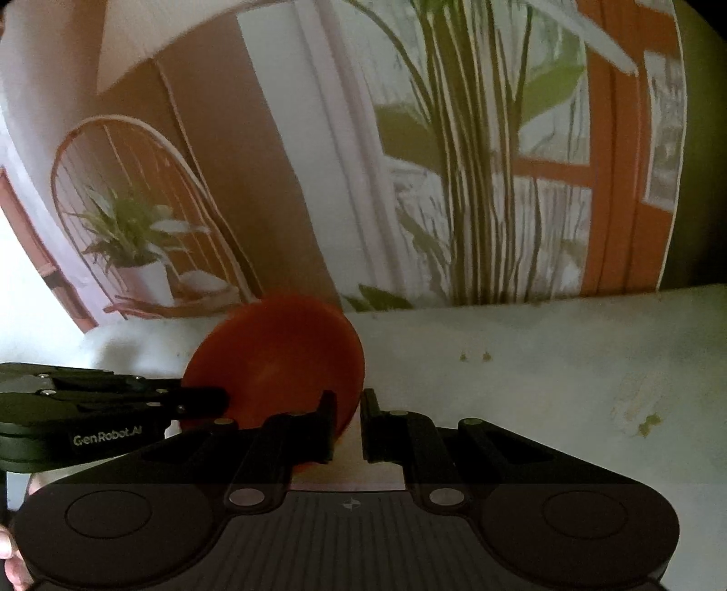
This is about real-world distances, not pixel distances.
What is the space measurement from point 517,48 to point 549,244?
181mm

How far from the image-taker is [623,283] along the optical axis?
0.27 meters

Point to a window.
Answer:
(500, 182)

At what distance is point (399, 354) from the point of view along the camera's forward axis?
0.941ft

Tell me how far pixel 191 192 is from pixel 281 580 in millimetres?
406

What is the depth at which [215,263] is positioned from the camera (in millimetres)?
429

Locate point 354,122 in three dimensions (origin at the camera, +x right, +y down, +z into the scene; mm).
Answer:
(3, -169, 260)

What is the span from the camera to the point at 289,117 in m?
0.27

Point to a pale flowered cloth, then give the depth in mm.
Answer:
(545, 364), 232 mm

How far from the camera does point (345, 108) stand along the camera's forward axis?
0.829ft

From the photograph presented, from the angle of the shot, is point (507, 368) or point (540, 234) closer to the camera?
point (507, 368)

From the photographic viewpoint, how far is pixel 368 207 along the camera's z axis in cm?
32.0

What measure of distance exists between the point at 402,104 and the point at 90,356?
1.816 feet

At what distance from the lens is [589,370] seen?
213 millimetres

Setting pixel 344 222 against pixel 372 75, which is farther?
pixel 344 222

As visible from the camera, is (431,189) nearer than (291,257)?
Yes

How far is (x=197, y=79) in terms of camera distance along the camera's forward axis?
0.813 ft

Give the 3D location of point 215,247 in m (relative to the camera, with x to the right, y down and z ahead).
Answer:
(-0.175, -0.089, 0.408)

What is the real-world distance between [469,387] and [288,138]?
26.8 cm
